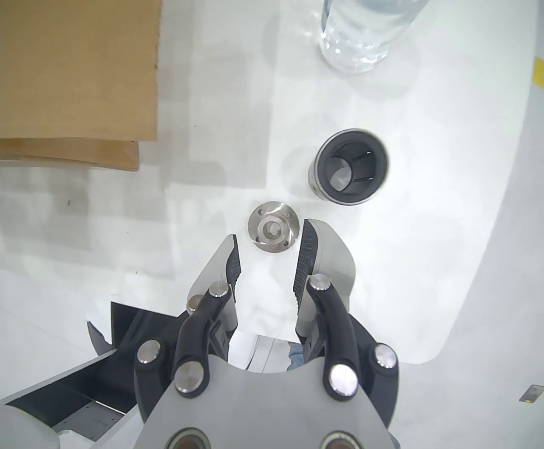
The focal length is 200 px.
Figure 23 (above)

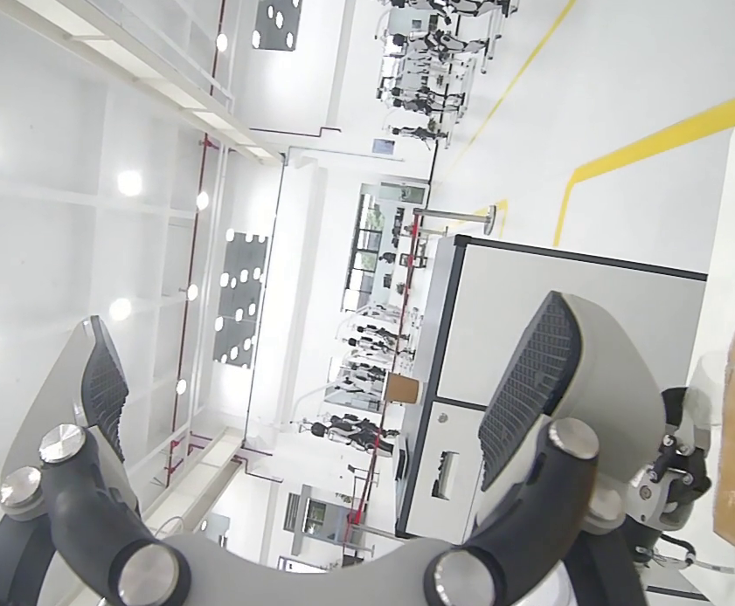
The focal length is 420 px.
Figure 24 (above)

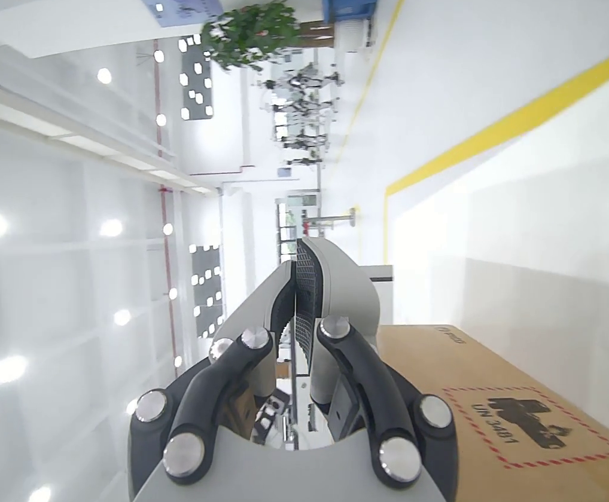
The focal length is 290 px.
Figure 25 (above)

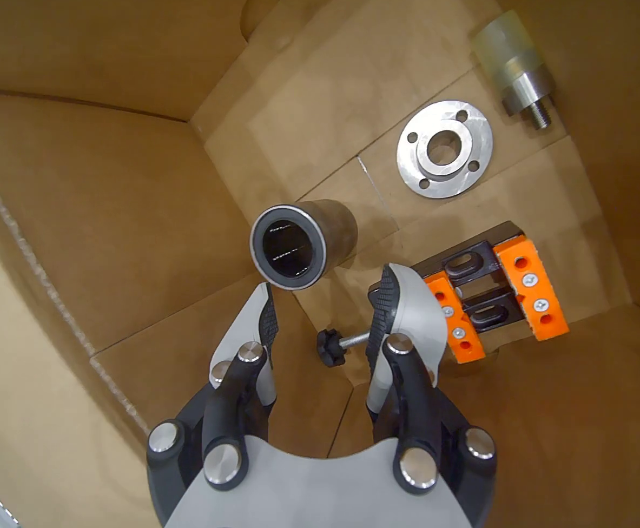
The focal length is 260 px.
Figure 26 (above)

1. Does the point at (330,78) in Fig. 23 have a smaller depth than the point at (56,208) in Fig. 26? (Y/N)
N
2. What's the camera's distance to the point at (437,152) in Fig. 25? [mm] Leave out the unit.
1782
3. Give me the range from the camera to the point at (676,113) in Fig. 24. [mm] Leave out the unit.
1726
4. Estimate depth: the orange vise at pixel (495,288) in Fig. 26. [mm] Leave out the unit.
186
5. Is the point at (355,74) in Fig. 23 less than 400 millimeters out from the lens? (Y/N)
Y
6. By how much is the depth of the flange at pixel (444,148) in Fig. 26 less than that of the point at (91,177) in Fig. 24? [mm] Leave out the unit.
4656
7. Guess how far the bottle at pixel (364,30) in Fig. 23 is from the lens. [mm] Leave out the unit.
122
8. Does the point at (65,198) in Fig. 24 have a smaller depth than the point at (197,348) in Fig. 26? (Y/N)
N
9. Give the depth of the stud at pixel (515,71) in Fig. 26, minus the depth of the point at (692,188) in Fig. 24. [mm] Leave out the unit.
-1459
